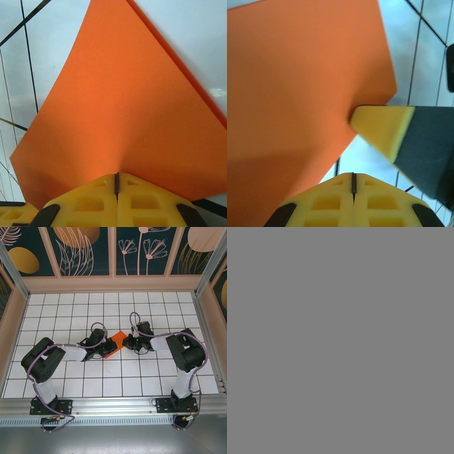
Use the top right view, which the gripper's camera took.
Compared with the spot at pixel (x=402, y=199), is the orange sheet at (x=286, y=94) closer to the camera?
no
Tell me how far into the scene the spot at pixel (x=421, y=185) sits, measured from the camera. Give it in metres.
Estimated at 0.108 metres.
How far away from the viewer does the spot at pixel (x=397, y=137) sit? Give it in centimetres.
Its depth is about 10.6 centimetres.
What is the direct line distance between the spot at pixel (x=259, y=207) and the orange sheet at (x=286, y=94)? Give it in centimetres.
Estimated: 5.7 centimetres.
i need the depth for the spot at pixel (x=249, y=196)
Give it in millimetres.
Its depth is about 89 millimetres.
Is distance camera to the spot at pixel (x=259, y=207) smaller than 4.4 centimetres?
no
